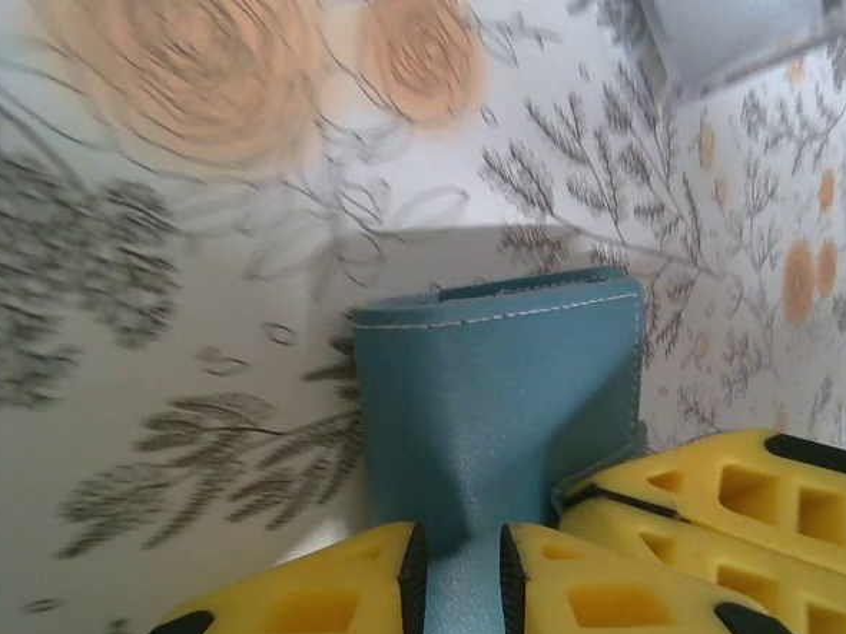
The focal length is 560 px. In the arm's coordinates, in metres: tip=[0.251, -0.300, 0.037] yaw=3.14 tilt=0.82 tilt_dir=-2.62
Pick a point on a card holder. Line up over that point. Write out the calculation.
Card holder: pixel (491, 387)
Where the gripper would land: (442, 538)
Gap right in the image ≈ 0.009 m
Gap up in the image ≈ 0.027 m
Image right, in the arm's axes = (cos(yaw), sin(yaw)) = (cos(3.14), sin(3.14)) = (-1.000, 0.002)
Image up, in the arm's axes = (-sin(yaw), cos(yaw)) = (-0.002, -1.000)
Move = gap right * image right + gap up * image up = 0.009 * (-1.000, 0.002) + 0.027 * (-0.002, -1.000) = (-0.009, -0.027) m
Target = tip + move = (0.251, -0.300) + (-0.009, -0.027) = (0.242, -0.327) m
Length of the move = sqrt((-0.009)^2 + (-0.027)^2) = 0.028 m
Lined up to begin with (within 0.02 m)? 0.028 >= 0.02, so no
